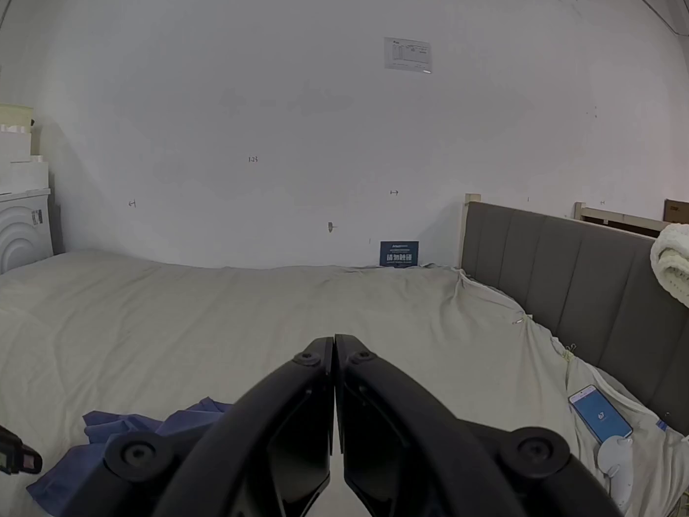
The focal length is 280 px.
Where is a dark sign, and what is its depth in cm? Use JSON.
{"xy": [395, 254], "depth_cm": 122.0}
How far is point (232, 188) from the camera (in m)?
1.146
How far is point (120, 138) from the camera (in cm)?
107.8
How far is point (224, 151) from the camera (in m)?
1.124
